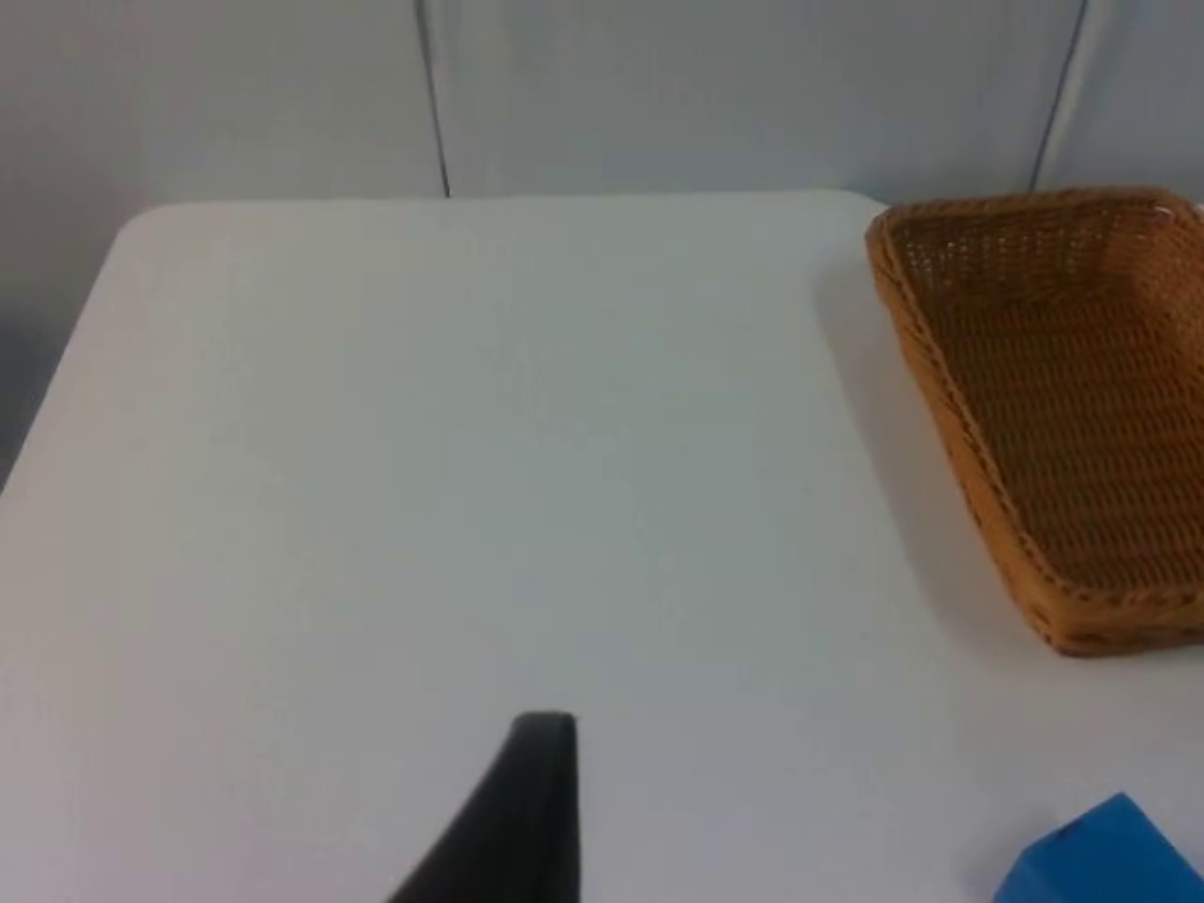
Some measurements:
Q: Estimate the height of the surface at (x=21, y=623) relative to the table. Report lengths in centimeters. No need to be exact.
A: Approximately 0 cm
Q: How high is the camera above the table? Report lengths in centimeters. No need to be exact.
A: Approximately 45 cm
